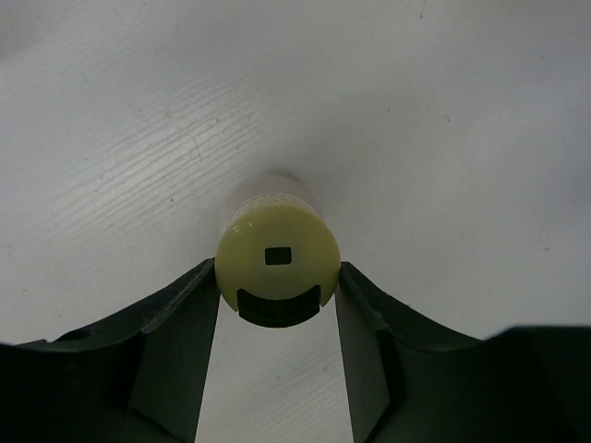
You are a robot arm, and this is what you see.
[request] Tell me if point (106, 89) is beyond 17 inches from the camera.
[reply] No
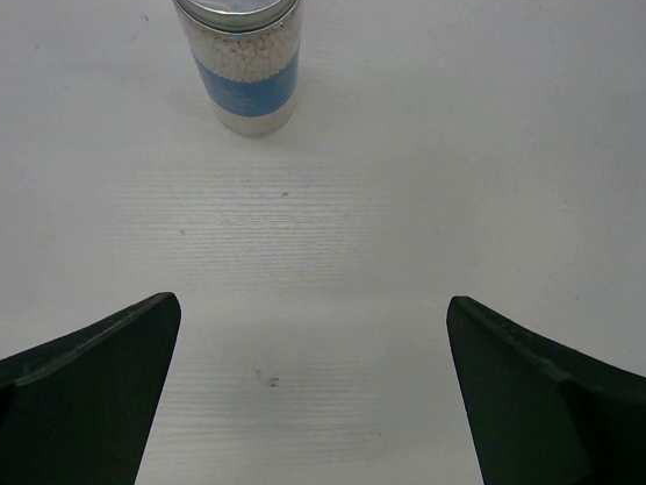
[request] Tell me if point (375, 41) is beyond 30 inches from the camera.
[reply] No
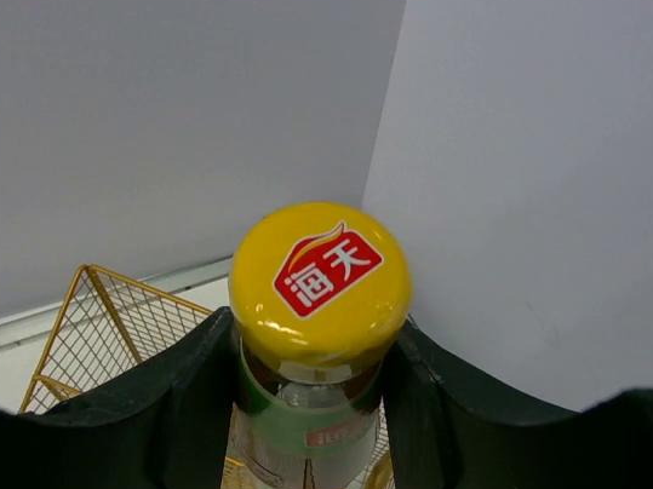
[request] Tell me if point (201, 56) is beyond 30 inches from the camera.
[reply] No
